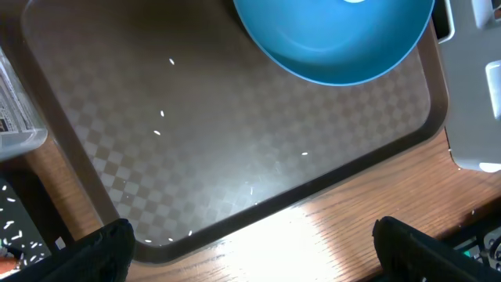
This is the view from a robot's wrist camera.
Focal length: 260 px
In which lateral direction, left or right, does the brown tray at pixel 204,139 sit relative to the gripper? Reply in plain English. Left, judging by the image.
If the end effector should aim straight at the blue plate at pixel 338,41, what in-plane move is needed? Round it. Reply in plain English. Move the gripper 10 centimetres right and 5 centimetres up.
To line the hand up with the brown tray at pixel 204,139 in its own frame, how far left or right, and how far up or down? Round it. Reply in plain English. The sideways and vertical offset from the gripper's axis to the brown tray at pixel 204,139 is 5 centimetres left and 4 centimetres down.
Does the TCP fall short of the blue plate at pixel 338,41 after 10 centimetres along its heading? Yes
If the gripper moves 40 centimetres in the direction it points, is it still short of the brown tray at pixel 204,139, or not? No
